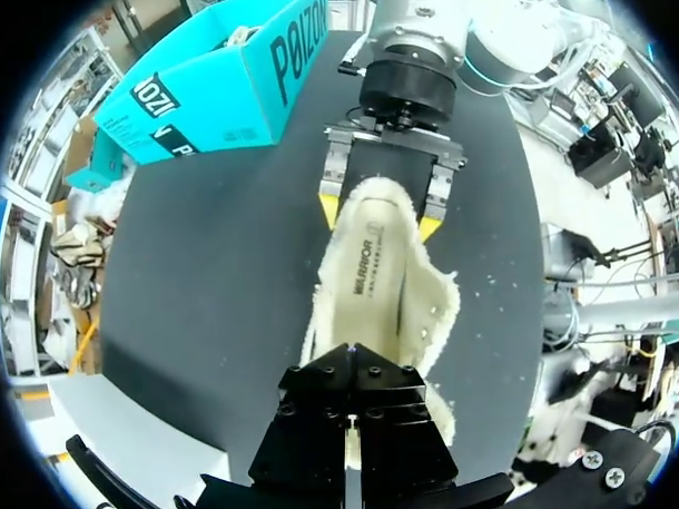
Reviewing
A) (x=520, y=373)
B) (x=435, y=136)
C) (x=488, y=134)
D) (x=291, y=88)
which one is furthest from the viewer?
(x=488, y=134)

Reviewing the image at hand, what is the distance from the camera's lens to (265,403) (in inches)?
8.10

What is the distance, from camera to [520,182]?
27.6 cm

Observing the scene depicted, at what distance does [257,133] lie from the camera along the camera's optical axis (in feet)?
0.818

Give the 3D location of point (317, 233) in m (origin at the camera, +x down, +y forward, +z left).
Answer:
(-0.022, 0.249, 0.023)

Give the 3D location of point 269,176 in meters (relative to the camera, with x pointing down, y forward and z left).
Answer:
(-0.094, 0.265, 0.084)

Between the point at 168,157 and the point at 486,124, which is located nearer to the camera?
the point at 168,157

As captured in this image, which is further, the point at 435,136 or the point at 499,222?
the point at 499,222

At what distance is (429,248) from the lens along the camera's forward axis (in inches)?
9.67

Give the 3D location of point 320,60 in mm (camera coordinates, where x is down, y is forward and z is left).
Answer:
(-360, 327, 41)

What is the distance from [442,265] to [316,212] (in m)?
0.150

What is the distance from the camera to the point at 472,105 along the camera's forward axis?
31.2 centimetres

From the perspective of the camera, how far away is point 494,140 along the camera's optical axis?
0.961ft

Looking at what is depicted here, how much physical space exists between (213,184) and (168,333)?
195mm

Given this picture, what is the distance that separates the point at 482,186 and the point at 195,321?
399 millimetres

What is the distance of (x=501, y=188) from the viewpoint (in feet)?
0.886

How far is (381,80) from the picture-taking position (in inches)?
5.53

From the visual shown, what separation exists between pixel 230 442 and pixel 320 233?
0.899 feet

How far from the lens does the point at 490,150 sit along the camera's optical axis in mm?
286

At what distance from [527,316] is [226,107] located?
444 millimetres

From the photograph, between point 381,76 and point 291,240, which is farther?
point 291,240

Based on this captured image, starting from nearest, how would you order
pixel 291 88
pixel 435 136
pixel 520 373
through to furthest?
pixel 435 136
pixel 520 373
pixel 291 88

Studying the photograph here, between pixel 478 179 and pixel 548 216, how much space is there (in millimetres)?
1436
